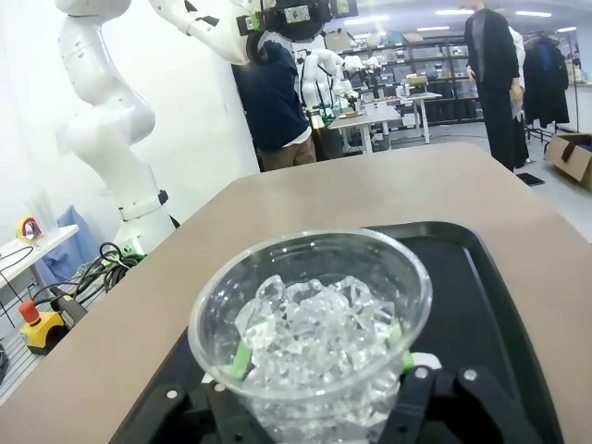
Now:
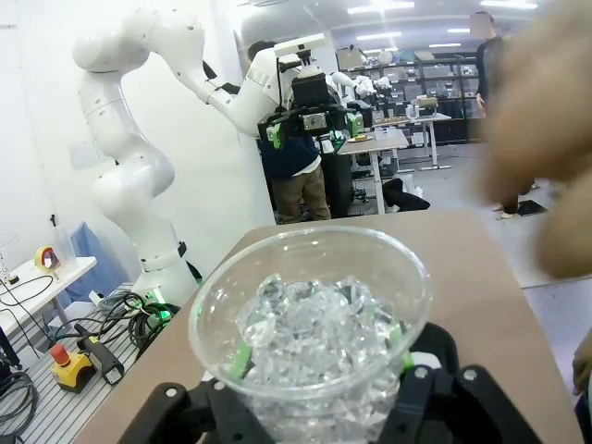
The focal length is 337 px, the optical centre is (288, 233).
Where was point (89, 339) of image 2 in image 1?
[63, 297]
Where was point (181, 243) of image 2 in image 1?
[162, 191]
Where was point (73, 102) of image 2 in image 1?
[59, 85]
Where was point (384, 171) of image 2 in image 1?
[376, 147]
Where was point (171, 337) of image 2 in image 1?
[142, 268]
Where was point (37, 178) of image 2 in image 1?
[24, 165]
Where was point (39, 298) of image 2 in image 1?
[17, 265]
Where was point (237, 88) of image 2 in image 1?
[217, 20]
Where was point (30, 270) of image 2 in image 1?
[13, 246]
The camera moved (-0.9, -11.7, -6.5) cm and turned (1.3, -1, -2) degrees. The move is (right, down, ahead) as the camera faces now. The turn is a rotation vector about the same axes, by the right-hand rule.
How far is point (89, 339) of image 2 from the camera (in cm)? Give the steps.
Match in image 1: (63, 297)
Lens distortion: too large to triangulate
Depth by eye ≈ 69.1 cm
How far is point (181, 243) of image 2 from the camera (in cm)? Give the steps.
Match in image 1: (162, 191)
Lens distortion: too large to triangulate
Depth by eye ≈ 83.5 cm
